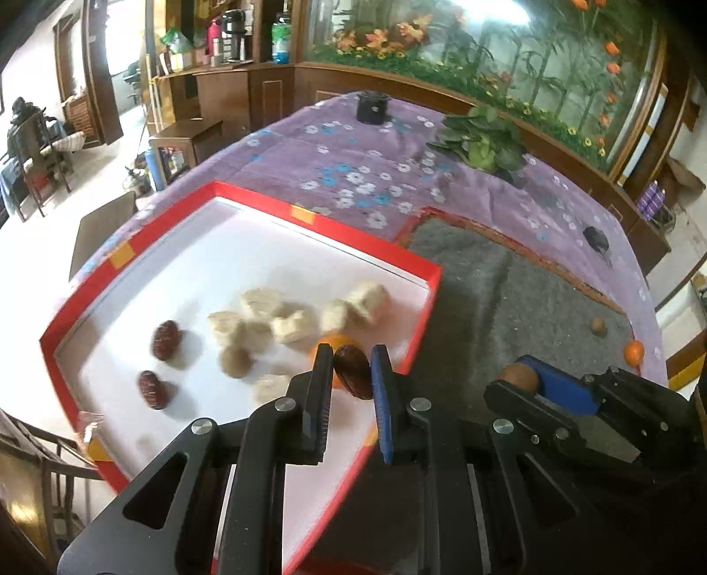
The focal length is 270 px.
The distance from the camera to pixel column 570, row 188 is 0.485 metres.
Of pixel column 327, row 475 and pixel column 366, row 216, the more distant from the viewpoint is pixel column 366, row 216.
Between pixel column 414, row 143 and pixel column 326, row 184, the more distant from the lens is pixel column 414, row 143.
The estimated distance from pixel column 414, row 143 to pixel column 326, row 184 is 0.225 metres.
